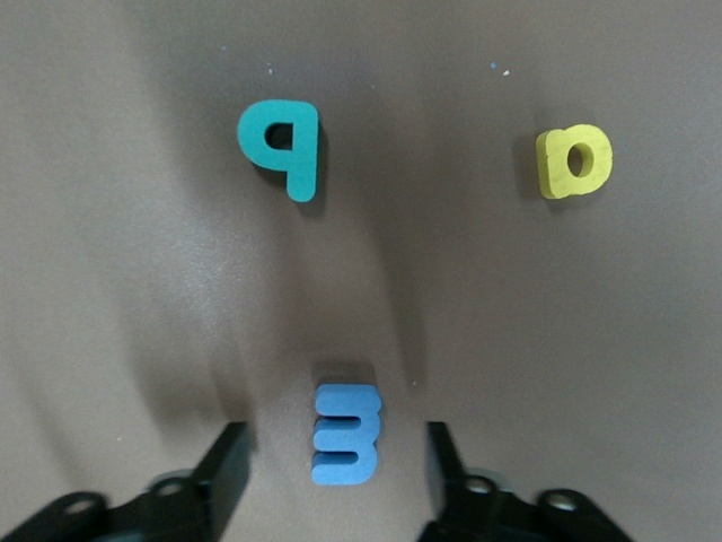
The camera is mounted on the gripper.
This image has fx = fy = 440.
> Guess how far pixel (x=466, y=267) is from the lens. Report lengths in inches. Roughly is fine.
6 in
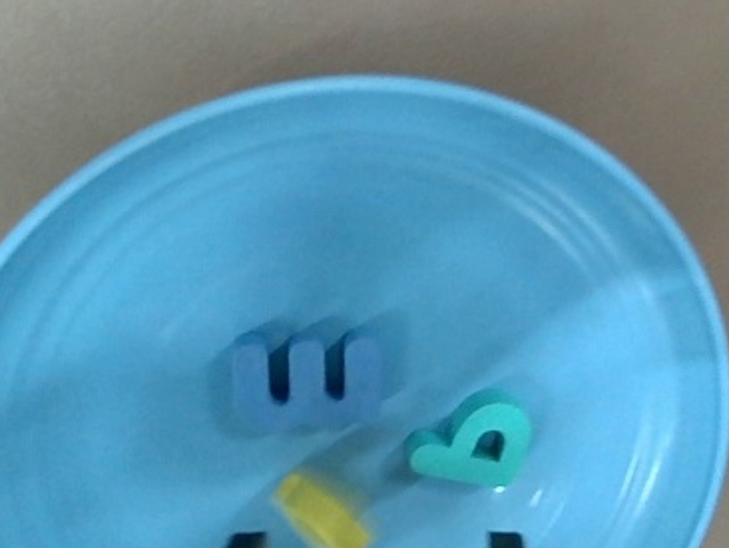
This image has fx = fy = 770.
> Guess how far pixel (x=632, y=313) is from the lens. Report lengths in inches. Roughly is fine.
8 in
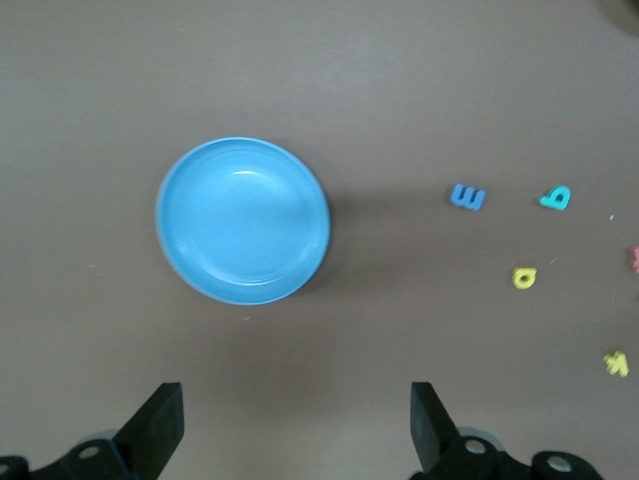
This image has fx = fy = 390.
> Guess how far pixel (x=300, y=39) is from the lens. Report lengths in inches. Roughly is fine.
16 in
